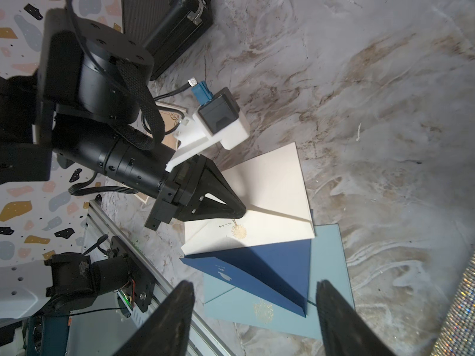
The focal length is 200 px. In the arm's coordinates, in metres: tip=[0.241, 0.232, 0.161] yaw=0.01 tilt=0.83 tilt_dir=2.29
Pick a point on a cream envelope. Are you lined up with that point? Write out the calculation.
Cream envelope: pixel (264, 181)
Spot straight below the gripper: (336, 244)
Error right in the image ~ -0.089 m
Error up in the image ~ 0.068 m
Image right, in the arm's axes = (cos(yaw), sin(yaw)) = (cos(0.01), sin(0.01)) = (1.000, 0.010)
Image up, in the arm's axes = (-sin(yaw), cos(yaw)) = (-0.010, 1.000)
Move = error right * image right + error up * image up = -0.089 * (1.000, 0.010) + 0.068 * (-0.010, 1.000) = (-0.090, 0.067) m
Target = tip + move = (0.241, 0.232) + (-0.090, 0.067) = (0.151, 0.299) m
Length of the move = sqrt((-0.090)**2 + 0.067**2) = 0.112 m
Lined up (within 0.02 m)? 0.112 >= 0.02, so no
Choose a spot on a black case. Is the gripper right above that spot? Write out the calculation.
Black case: pixel (165, 25)
Spot straight below the gripper: (336, 244)
Error right in the image ~ -0.245 m
Error up in the image ~ 0.318 m
Image right, in the arm's axes = (cos(yaw), sin(yaw)) = (cos(0.01), sin(0.01)) = (1.000, 0.010)
Image up, in the arm's axes = (-sin(yaw), cos(yaw)) = (-0.010, 1.000)
Move = error right * image right + error up * image up = -0.245 * (1.000, 0.010) + 0.318 * (-0.010, 1.000) = (-0.248, 0.316) m
Target = tip + move = (0.241, 0.232) + (-0.248, 0.316) = (-0.007, 0.548) m
Length of the move = sqrt((-0.248)**2 + 0.316**2) = 0.402 m
Lined up (within 0.02 m)? 0.402 >= 0.02, so no
